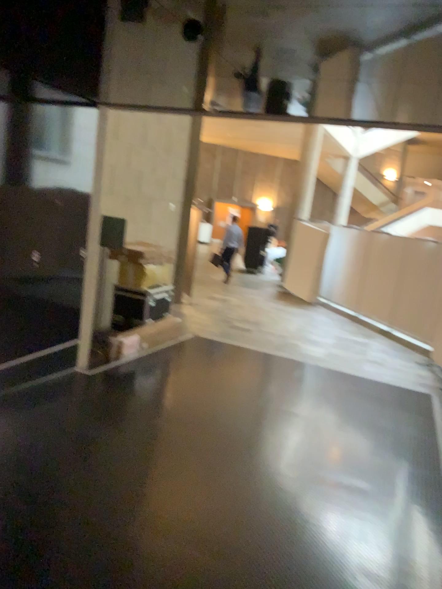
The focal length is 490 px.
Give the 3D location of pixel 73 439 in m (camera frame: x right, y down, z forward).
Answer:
(-1.15, 1.14, 3.83)

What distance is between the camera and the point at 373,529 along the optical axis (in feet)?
10.4

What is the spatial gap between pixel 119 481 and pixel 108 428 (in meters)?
0.84

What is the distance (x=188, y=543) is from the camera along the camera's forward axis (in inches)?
110

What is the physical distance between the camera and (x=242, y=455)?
397 centimetres

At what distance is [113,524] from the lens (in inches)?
112

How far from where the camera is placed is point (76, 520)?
2.83 m

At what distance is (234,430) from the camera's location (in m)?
4.41

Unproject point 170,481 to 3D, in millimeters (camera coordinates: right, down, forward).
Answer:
(-358, 1306, 3422)

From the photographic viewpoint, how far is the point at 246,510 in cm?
320

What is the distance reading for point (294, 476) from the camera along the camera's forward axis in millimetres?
3740

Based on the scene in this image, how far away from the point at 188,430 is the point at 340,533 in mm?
1601

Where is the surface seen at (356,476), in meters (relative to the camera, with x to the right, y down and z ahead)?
(1.05, 1.43, 3.85)

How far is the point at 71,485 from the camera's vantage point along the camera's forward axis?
3.18 metres
